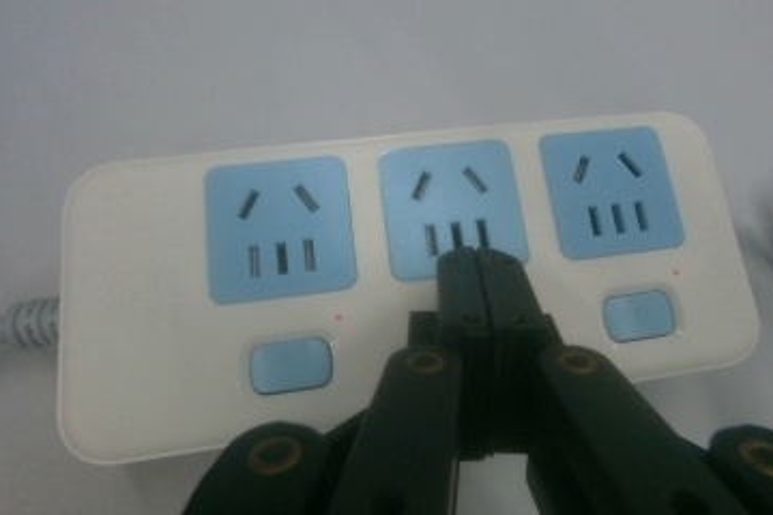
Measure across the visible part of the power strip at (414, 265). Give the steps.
Physical span ≈ 16.3 cm
Endpoints: (63, 321), (727, 217)
Apparent span = √((727 − 63)² + (321 − 217)²) = 672 px
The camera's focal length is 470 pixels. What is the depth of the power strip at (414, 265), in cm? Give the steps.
Distance = focal length × physical span / apparent span = 470 × 16.3 / 672 = 11.4 cm
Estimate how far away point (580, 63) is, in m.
0.16
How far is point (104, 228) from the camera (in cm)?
10.8
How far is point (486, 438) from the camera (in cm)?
8.2
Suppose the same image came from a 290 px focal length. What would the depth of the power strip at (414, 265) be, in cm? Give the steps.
Distance = focal length × physical span / apparent span = 290 × 16.3 / 672 = 7.0 cm
